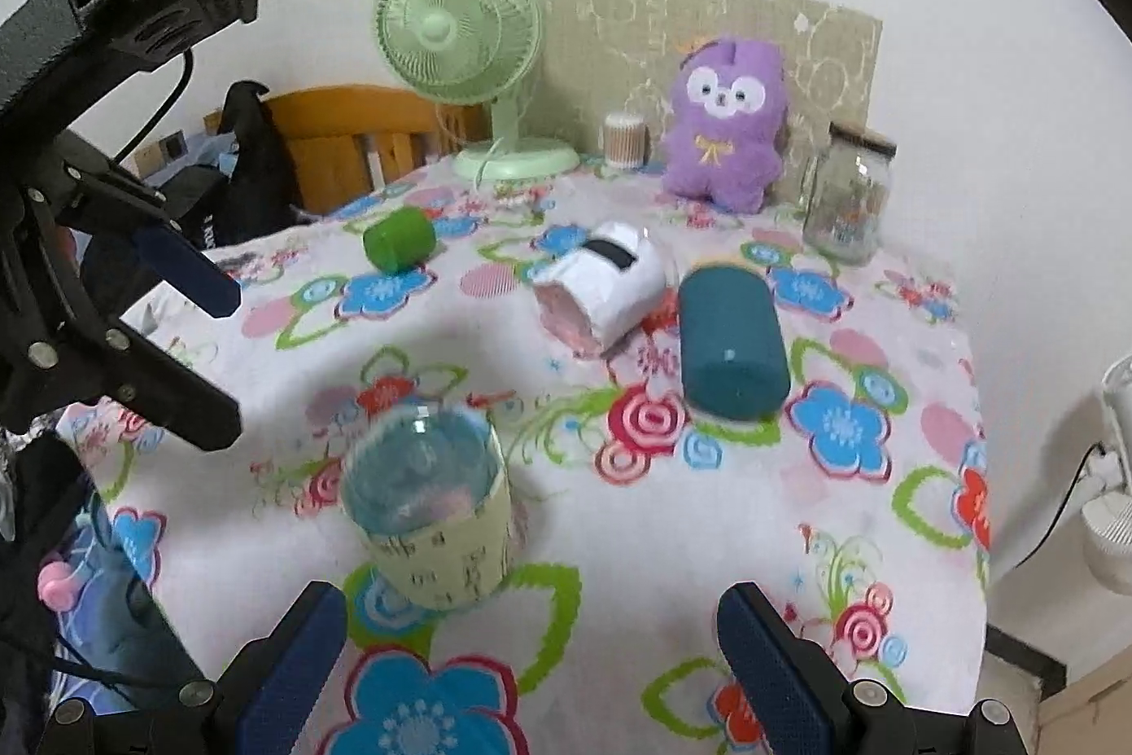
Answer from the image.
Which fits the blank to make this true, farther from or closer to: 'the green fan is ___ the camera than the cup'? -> farther from
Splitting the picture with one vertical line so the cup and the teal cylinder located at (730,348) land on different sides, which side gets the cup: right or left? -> left
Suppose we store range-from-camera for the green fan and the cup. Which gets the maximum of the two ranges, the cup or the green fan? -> the green fan
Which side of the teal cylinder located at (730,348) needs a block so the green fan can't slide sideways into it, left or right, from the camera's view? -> left
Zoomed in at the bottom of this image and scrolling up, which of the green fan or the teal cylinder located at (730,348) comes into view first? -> the teal cylinder
